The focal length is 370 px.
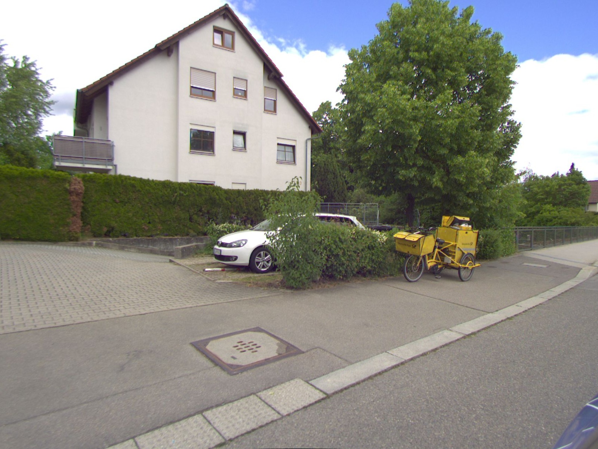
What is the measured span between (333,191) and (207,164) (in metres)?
10.6

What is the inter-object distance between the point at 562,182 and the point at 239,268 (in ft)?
197

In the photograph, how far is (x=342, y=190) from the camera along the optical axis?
27.1 m

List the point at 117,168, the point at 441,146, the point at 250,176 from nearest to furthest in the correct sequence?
the point at 441,146
the point at 117,168
the point at 250,176

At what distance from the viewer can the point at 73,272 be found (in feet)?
25.2

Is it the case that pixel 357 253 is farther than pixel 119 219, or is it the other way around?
pixel 119 219

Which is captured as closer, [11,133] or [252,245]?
[252,245]

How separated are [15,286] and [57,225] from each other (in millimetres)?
7562

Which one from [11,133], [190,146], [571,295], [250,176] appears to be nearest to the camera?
[571,295]

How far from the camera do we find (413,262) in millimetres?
8405

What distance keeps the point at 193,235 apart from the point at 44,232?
17.3 feet

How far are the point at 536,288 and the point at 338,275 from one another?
185 inches

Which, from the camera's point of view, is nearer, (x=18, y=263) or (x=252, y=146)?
(x=18, y=263)

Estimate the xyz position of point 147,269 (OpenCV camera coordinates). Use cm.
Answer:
(-360, 102, 882)

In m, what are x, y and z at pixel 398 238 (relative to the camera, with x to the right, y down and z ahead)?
(2.23, 0.31, 8.28)

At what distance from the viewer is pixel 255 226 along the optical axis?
34.4 ft

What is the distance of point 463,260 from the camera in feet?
28.5

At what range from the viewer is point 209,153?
61.7 feet

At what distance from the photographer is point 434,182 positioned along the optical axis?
9888 mm

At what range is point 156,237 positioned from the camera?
1510cm

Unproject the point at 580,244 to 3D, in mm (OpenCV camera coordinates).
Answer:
(16401, 1150, 21551)

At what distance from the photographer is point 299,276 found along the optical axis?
6.88 meters

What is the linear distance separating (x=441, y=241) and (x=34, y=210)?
505 inches
